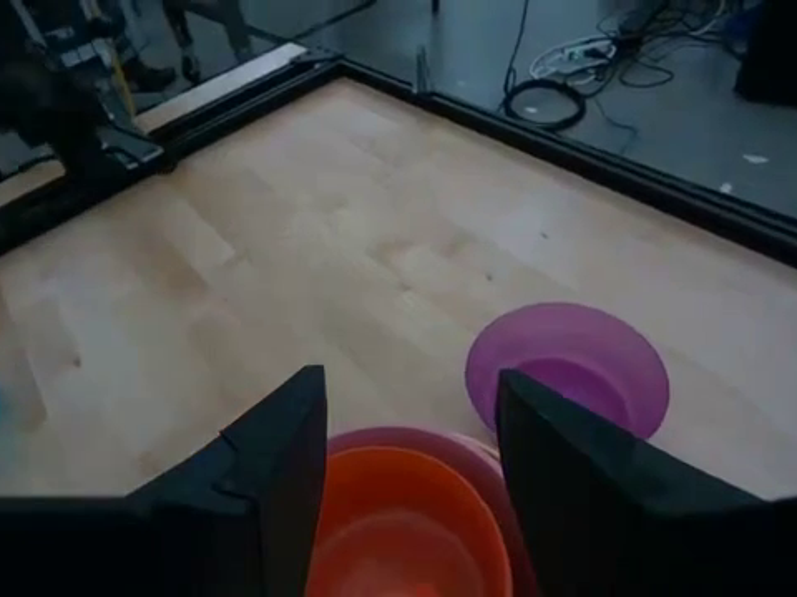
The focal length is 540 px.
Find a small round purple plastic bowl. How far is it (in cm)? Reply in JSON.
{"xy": [558, 340], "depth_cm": 38.3}
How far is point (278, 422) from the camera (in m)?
0.081
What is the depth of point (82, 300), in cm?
54.8
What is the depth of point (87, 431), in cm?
43.1
